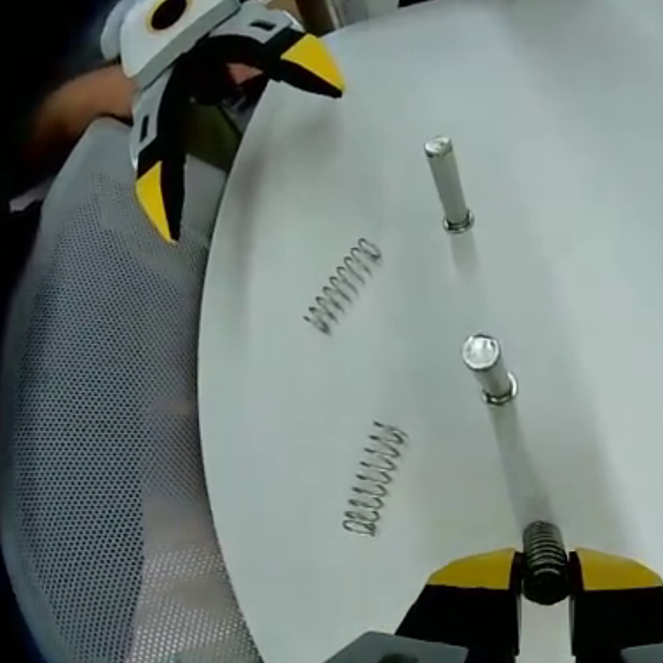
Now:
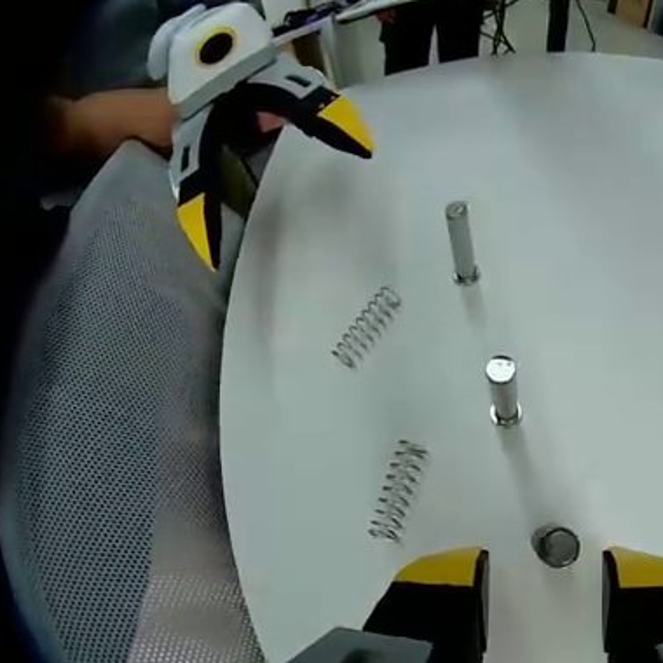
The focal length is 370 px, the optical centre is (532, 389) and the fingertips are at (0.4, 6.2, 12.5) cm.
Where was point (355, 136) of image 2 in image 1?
[322, 75]
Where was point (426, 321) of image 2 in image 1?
[410, 276]
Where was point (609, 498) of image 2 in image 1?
[609, 482]
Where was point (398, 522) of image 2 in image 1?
[376, 513]
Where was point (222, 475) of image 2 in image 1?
[202, 454]
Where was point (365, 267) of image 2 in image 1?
[347, 217]
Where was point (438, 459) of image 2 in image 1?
[419, 442]
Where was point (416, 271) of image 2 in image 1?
[400, 218]
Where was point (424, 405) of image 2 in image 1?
[405, 378]
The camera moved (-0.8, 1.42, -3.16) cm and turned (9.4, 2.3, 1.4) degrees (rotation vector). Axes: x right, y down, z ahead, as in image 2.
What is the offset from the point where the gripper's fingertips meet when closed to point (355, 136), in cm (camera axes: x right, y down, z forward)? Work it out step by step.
In image 1: (322, 75)
Lens distortion: too large to triangulate
Depth by eye ≈ 15.8 cm
Right of the camera ≈ -10.3 cm
Down from the camera ≈ -14.6 cm
Offset = (right, down, depth) − fingertips = (-10.3, -14.6, 15.8) − (0.4, 6.2, 12.5) = (-10.7, -20.8, 3.3) cm
Between the fingers? no
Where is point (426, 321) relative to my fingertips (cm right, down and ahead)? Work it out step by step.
In image 1: (410, 276)
Lens distortion: too large to triangulate
Depth by eye ≈ 21.5 cm
Right of the camera ≈ -6.4 cm
Down from the camera ≈ -4.1 cm
Offset = (right, down, depth) − fingertips = (-6.4, -4.1, 21.5) − (0.4, 6.2, 12.5) = (-6.8, -10.3, 9.0) cm
Between the fingers? no
